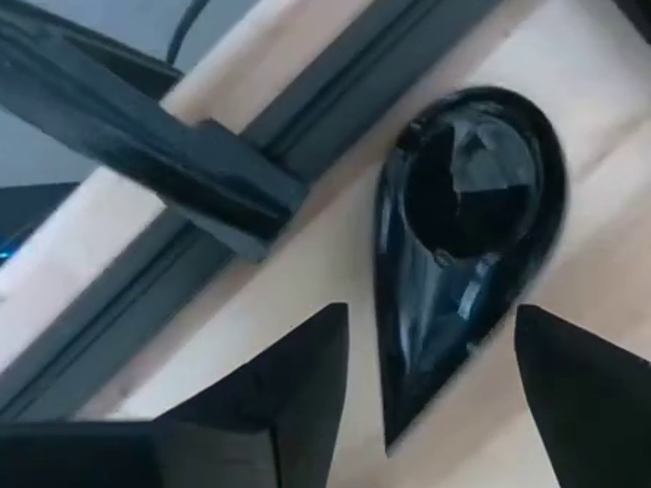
<question>How far is the fingertip position from the glossy black teardrop plate near [473, 177]?
A) 4.1cm
B) 10.3cm
C) 6.5cm
D) 2.6cm</question>
<answer>A</answer>
